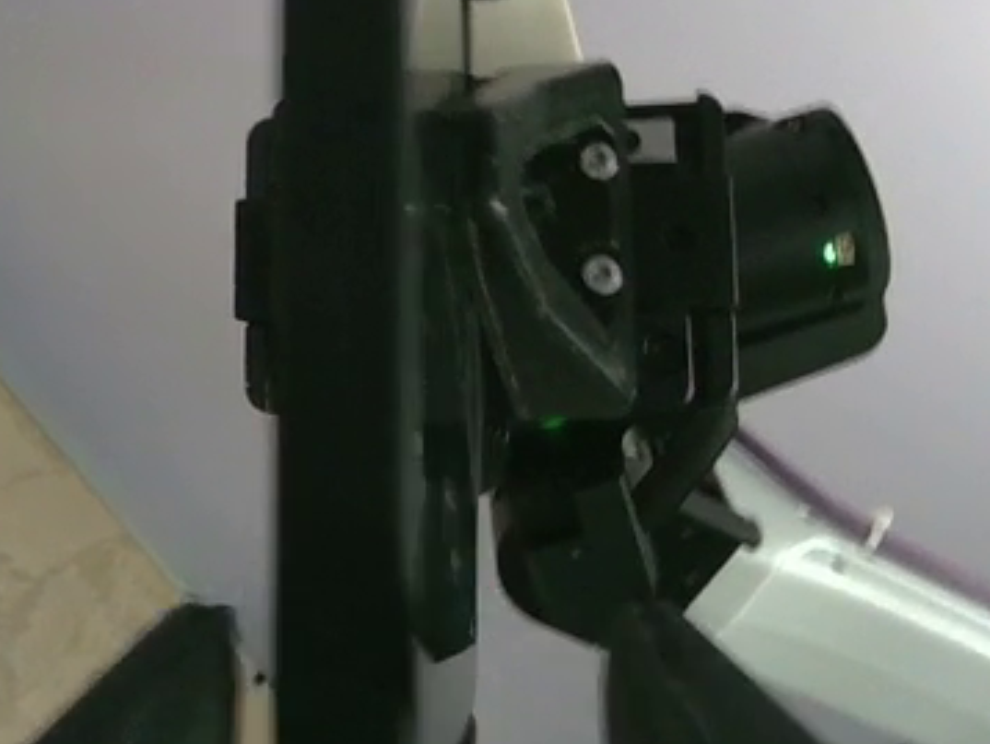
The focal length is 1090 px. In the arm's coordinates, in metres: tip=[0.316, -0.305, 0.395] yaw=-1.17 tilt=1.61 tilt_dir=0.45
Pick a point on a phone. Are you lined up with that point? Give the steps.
Phone: pixel (360, 308)
Spot straight below the gripper: (419, 662)
Offset right in the picture ~ -0.027 m
Offset up in the picture ~ 0.006 m
Picture right, in the arm's axes = (cos(yaw), sin(yaw)) = (cos(-1.17), sin(-1.17)) = (0.390, -0.921)
Picture up, in the arm's axes = (-sin(yaw), cos(yaw)) = (0.921, 0.390)
Move = offset right * picture right + offset up * picture up = -0.027 * (0.390, -0.921) + 0.006 * (0.921, 0.390) = (-0.005, 0.027) m
Goal = tip + move = (0.316, -0.305) + (-0.005, 0.027) = (0.311, -0.278) m
Length of the move = sqrt((-0.005)**2 + 0.027**2) = 0.027 m
Lined up (within 0.02 m)? 0.027 >= 0.02, so no
